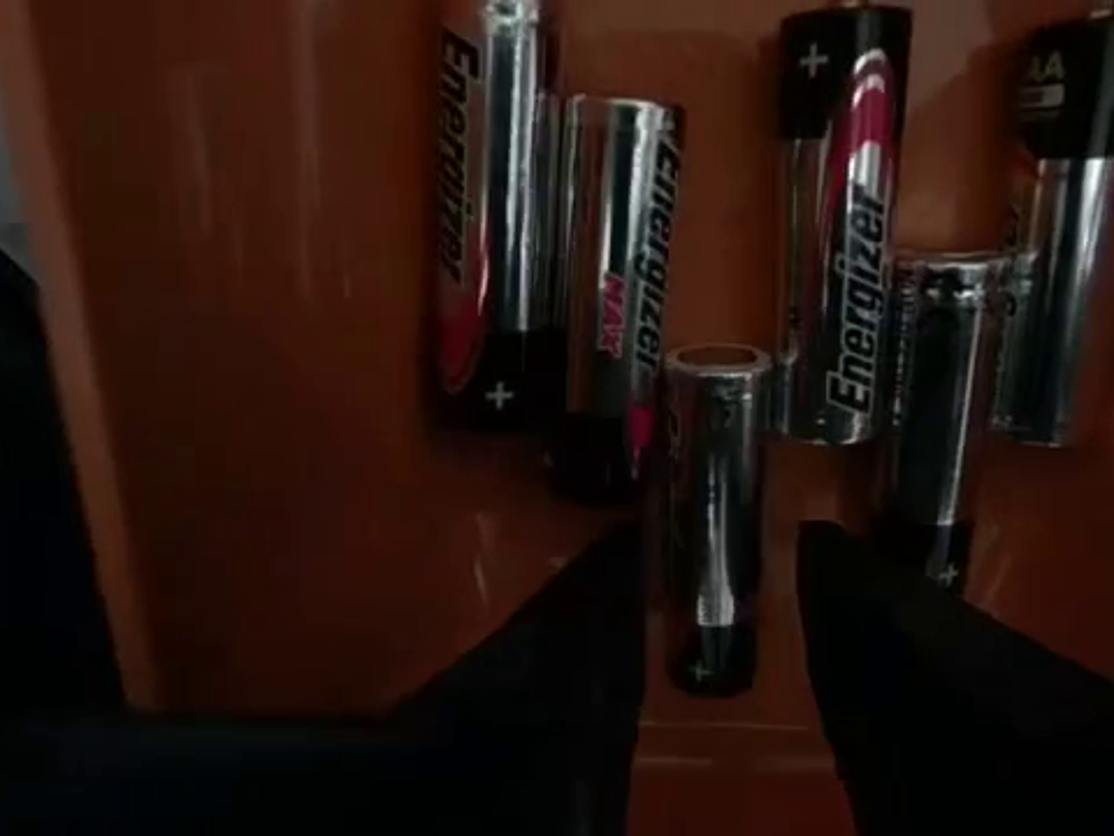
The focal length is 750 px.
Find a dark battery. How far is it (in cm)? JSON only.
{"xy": [497, 370], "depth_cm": 9.5}
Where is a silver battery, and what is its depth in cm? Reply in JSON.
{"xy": [711, 519], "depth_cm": 10.1}
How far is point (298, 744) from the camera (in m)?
0.035
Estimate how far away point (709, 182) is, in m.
0.098
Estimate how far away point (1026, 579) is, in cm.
11.8
